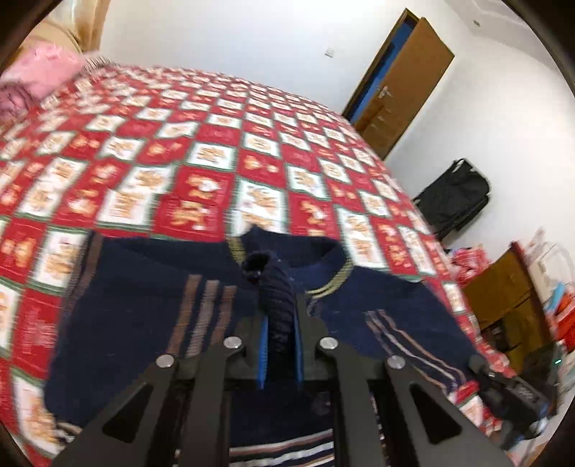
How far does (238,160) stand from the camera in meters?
0.371

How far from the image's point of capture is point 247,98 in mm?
667

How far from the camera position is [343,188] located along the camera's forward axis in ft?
1.519

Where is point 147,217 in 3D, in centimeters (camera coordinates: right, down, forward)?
(-16.8, -3.2, 23.5)

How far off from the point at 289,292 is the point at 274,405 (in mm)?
99

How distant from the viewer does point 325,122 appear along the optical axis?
76.1 cm

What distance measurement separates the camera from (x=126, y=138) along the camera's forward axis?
0.310 m

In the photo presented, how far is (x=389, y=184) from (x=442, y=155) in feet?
6.107

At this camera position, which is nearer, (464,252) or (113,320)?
(113,320)

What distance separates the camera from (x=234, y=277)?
0.213 m

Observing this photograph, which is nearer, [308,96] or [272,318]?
[272,318]

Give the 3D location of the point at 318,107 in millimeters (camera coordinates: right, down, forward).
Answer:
(185, -681, 931)

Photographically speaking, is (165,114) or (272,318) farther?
(165,114)

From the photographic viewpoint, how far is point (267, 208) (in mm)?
326

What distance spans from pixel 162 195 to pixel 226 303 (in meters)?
0.180

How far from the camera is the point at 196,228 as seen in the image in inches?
9.99

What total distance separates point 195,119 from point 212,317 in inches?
17.83

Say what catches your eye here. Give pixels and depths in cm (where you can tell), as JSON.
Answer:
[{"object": "pink pillow", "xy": [40, 75]}, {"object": "bed", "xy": [216, 144], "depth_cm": 38.1}, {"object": "navy sweater", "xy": [144, 305], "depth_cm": 16.0}, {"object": "brown door", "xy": [403, 79], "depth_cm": 143.5}]
